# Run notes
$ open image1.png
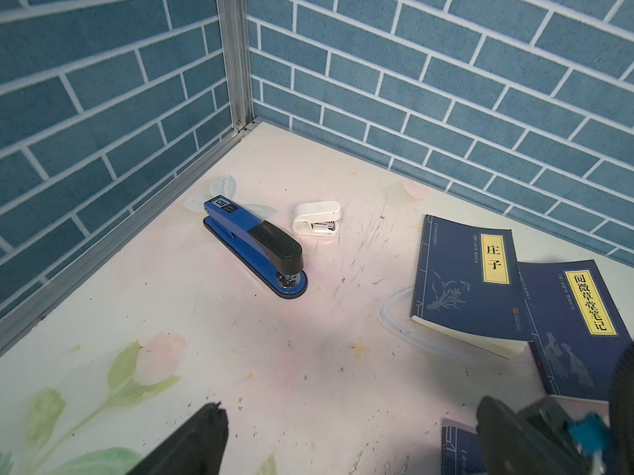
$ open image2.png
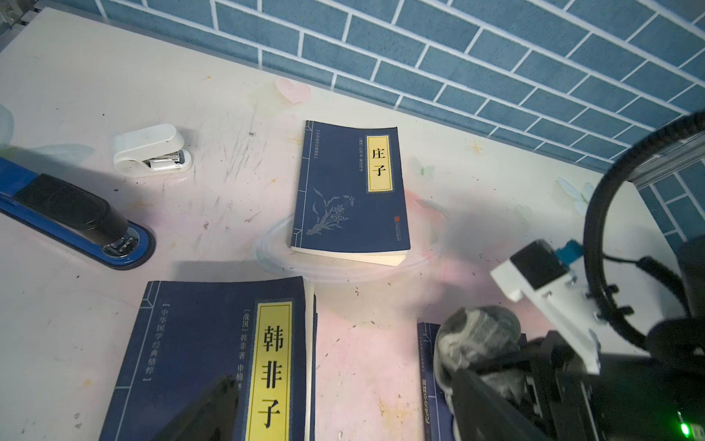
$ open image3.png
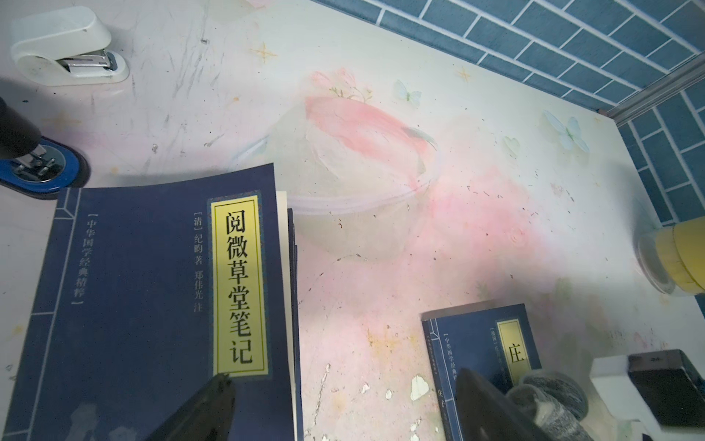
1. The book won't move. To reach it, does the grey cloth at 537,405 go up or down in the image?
up
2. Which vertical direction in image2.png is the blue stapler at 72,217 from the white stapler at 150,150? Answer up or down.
down
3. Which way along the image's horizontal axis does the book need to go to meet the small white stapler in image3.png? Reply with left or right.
left
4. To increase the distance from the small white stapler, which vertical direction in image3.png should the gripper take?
down
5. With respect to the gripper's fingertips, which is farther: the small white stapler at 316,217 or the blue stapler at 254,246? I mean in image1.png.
the small white stapler
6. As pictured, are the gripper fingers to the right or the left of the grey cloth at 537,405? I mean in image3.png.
left
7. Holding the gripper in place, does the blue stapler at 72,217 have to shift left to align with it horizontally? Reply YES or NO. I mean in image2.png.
NO
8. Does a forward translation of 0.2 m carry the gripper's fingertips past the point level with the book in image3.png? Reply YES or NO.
YES
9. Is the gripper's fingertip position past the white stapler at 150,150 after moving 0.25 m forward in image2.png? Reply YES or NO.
YES
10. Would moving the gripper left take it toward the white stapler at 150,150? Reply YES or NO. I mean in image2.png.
YES
